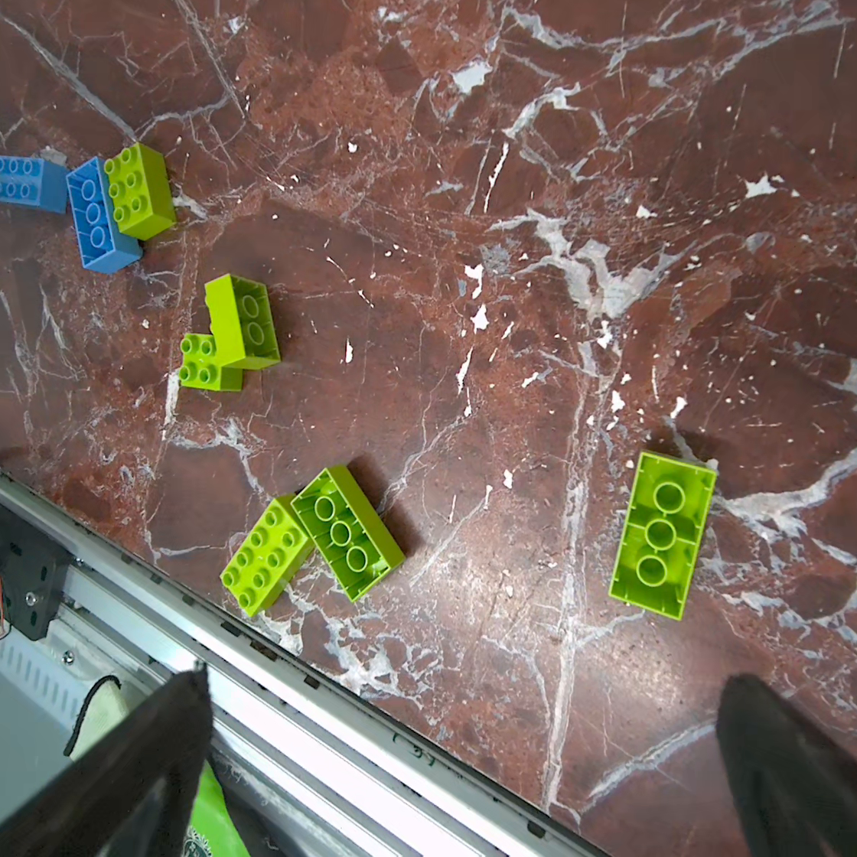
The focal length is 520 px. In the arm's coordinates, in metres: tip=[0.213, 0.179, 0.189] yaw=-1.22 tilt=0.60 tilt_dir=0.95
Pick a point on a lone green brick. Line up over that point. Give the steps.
Lone green brick: at (664, 534)
Going straight down, the gripper lands at: (580, 512)
Error right in the image ~ 0.039 m
Error up in the image ~ -0.004 m
Image right, in the arm's axes = (cos(yaw), sin(yaw)) = (cos(-1.22), sin(-1.22)) = (0.344, -0.939)
Image up, in the arm's axes = (-sin(yaw), cos(yaw)) = (0.939, 0.344)
Move = error right * image right + error up * image up = 0.039 * (0.344, -0.939) + (-0.004) * (0.939, 0.344) = (0.010, -0.038) m
Target = tip + move = (0.213, 0.179) + (0.010, -0.038) = (0.223, 0.141) m
Distance to move = sqrt(0.010**2 + (-0.038)**2) = 0.039 m
Lined up already (within 0.02 m)? 0.039 >= 0.02, so no
